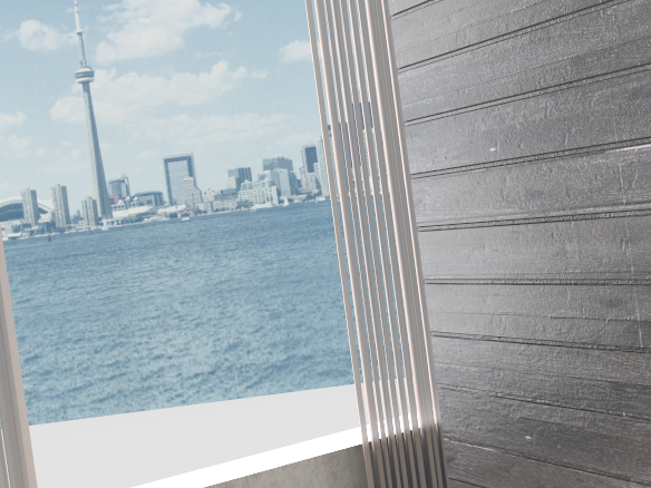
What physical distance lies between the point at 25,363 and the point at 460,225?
31272 mm

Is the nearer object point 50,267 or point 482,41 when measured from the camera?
point 482,41

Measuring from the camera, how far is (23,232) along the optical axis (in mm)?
31423

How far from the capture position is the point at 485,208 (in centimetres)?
214

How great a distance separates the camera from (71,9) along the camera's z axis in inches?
1228

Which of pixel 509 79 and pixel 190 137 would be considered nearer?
pixel 509 79

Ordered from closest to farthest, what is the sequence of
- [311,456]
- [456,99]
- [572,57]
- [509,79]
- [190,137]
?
[572,57], [509,79], [456,99], [311,456], [190,137]

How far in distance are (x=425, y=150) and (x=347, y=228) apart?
0.57 metres

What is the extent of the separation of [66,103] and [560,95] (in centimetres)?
3095

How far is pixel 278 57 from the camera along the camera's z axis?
3133 cm

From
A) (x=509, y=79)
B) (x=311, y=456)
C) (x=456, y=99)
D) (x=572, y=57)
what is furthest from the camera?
(x=311, y=456)

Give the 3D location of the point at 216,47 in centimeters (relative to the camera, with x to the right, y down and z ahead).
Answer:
(-346, -625, 3129)

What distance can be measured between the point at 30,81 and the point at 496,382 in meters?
31.1

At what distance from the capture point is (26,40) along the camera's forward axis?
3119cm

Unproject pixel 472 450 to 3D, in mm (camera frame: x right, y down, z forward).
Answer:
(338, 478, 2296)

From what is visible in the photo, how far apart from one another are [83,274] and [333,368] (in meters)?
8.58

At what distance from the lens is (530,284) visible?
2.06 metres

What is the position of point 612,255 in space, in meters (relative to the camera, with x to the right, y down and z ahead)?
(0.53, 0.02, 1.85)

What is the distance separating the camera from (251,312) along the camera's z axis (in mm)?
31647

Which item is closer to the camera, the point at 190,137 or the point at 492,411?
the point at 492,411

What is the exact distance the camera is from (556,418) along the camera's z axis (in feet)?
6.68

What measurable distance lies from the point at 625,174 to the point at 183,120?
30.2 metres

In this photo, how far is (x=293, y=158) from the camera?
31.5 meters
